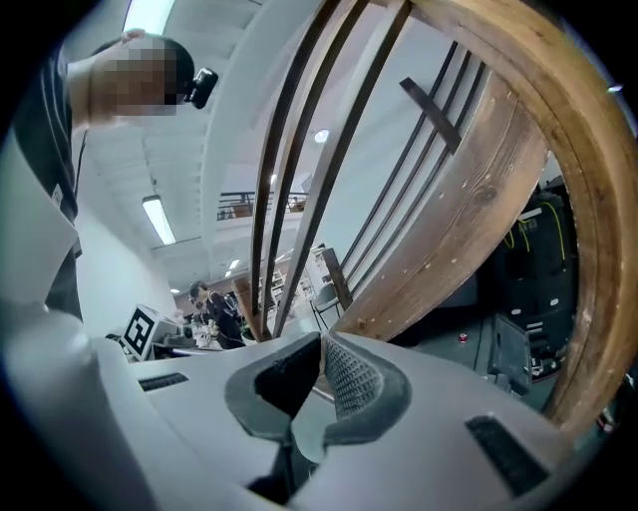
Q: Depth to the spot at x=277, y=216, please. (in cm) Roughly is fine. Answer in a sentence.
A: The spot at x=277, y=216 sits 63 centimetres from the camera.
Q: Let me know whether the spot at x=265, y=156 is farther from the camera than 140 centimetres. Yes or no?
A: No
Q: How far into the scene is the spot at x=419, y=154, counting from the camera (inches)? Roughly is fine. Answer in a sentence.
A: From where the picture was taken, the spot at x=419, y=154 is about 52 inches away.
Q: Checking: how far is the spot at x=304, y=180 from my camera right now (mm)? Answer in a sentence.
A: The distance between the lens and the spot at x=304, y=180 is 5182 millimetres.
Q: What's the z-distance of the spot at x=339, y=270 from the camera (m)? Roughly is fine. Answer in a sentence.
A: The spot at x=339, y=270 has a depth from the camera of 2.48 metres.
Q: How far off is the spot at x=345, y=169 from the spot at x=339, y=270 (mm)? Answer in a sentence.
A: As the crow flies, the spot at x=339, y=270 to the spot at x=345, y=169 is 1620 millimetres.
